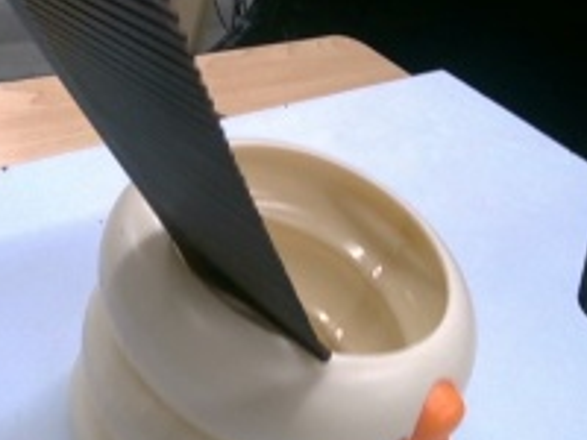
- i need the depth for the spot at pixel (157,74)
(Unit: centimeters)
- 7.9 cm, roughly.
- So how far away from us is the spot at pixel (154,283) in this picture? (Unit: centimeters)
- Approximately 14.6 cm.
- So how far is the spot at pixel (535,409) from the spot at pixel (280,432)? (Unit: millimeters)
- About 189 mm, straight-line.
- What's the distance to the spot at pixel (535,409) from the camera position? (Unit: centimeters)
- The depth is 29.8 cm.
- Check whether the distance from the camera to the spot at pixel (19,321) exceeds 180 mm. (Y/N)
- Y
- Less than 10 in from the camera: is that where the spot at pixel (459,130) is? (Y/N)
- N
